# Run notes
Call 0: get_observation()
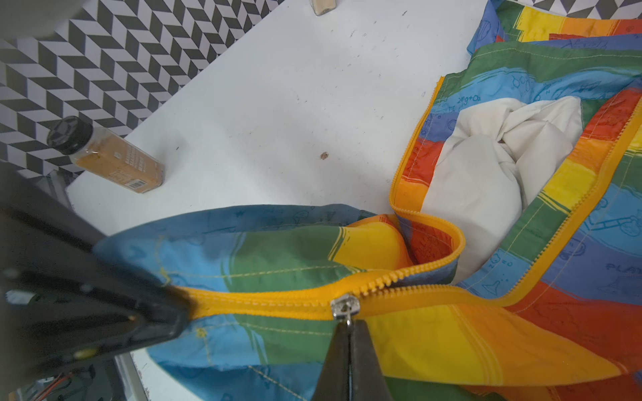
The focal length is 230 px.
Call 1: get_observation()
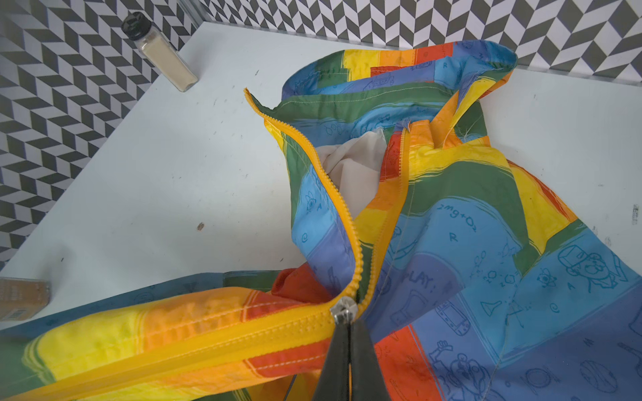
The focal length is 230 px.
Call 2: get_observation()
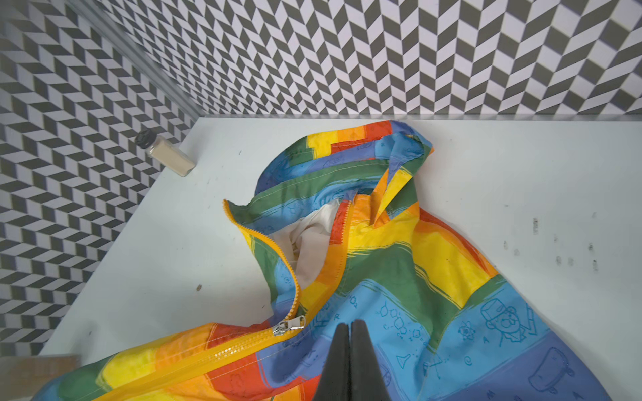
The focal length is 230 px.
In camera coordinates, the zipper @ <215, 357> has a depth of 20.7 cm.
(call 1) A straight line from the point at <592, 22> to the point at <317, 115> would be 35.3 cm long.
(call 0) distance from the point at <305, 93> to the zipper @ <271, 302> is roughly 38.3 cm
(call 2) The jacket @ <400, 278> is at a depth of 24.9 cm.
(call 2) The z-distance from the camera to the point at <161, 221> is 55.5 cm.
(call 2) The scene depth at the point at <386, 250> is 27.5 cm.
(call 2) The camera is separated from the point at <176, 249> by 48.8 cm.
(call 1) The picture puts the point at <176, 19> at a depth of 54.3 cm.
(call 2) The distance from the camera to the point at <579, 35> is 26.9 cm.
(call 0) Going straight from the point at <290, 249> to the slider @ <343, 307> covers 3.4 cm.
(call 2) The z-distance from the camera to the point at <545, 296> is 24.8 cm.
